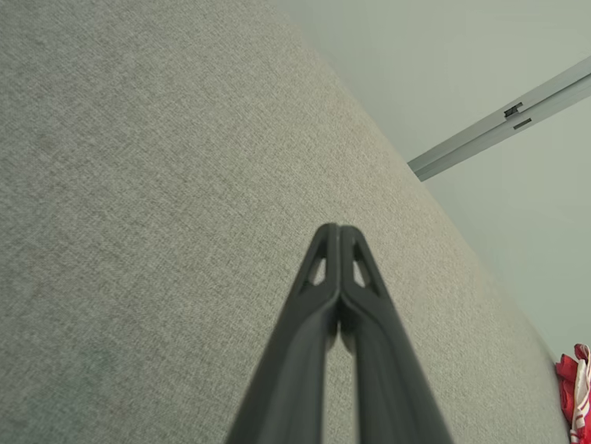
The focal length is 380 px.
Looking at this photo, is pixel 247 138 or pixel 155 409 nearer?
pixel 155 409

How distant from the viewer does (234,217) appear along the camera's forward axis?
21.3cm

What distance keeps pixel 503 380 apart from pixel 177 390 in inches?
13.60

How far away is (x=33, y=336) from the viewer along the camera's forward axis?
0.447 feet

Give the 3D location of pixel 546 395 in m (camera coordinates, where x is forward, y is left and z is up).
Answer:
(0.465, -0.324, -0.226)

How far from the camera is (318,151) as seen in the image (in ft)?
0.986

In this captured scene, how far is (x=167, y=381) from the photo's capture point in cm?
15.9

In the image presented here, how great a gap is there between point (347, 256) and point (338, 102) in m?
0.317

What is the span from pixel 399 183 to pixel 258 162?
20.3cm

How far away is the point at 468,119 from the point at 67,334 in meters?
0.747

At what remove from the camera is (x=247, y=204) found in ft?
0.731

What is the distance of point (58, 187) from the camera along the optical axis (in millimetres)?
158

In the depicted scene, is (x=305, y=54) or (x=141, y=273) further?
(x=305, y=54)

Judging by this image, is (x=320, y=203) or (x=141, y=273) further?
(x=320, y=203)

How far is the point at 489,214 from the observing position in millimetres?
840

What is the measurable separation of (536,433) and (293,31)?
0.488 m

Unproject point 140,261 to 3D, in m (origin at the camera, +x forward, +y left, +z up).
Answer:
(0.169, 0.067, -0.017)

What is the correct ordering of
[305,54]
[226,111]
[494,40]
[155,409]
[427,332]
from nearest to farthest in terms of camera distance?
[155,409] → [226,111] → [427,332] → [305,54] → [494,40]

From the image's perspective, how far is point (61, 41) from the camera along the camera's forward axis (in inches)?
7.25

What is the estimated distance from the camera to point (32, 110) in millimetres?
162

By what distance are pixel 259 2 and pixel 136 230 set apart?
274 mm

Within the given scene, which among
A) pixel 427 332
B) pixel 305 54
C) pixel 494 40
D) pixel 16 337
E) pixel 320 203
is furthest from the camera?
pixel 494 40

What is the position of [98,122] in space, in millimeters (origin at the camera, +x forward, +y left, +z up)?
(180, 91, 46)
